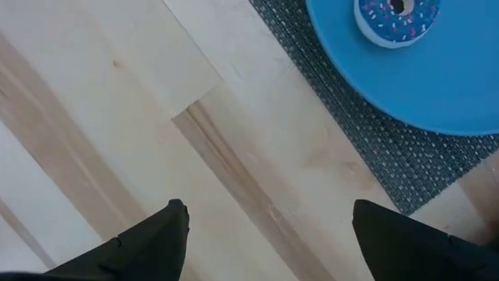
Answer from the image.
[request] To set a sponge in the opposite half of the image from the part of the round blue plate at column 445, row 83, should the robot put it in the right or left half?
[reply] left
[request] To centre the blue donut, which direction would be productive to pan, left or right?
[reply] right
